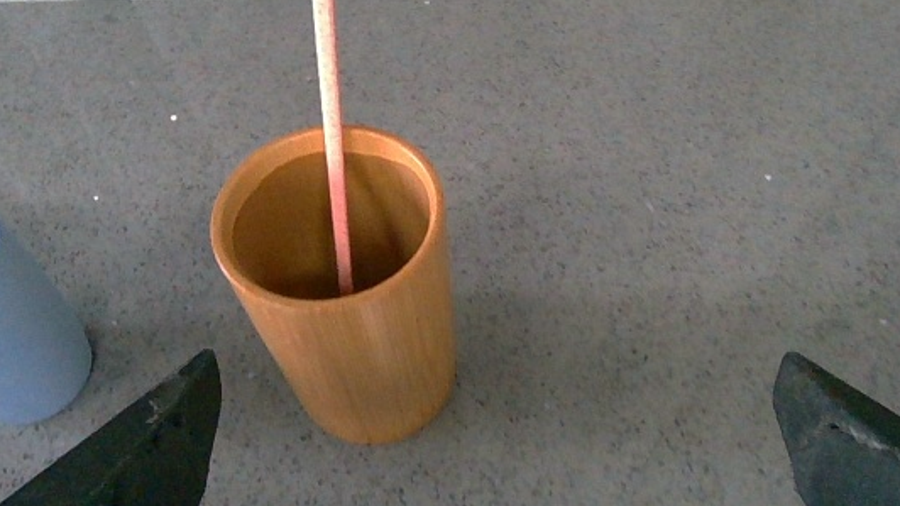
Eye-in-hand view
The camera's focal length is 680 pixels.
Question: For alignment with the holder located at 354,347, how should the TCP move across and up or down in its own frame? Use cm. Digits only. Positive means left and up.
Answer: +3.4, -8.4

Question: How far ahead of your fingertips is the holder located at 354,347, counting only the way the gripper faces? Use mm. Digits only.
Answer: 101

